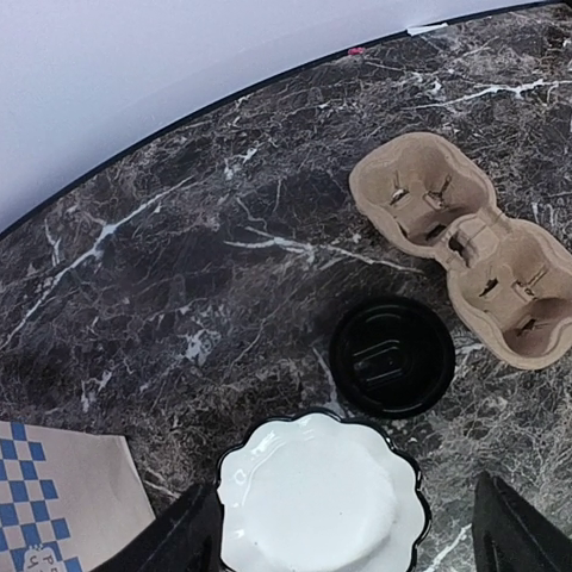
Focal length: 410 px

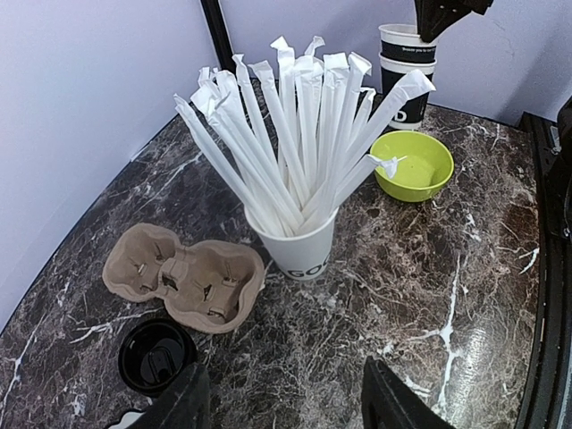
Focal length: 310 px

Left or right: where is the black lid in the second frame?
left
